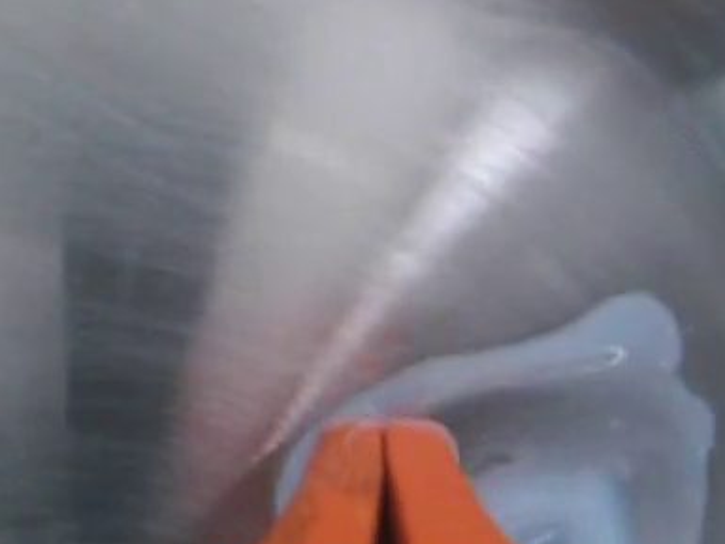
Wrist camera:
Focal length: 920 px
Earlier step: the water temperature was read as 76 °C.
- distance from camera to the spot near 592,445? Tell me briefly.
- It's about 128mm away.
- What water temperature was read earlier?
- 76 °C
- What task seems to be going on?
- Handling an item on a metal surface
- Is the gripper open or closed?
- Closed, or nearly so
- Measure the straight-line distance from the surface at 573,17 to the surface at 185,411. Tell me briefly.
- Just about 69mm.
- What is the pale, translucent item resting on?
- It is on a shiny, brushed metal surface.
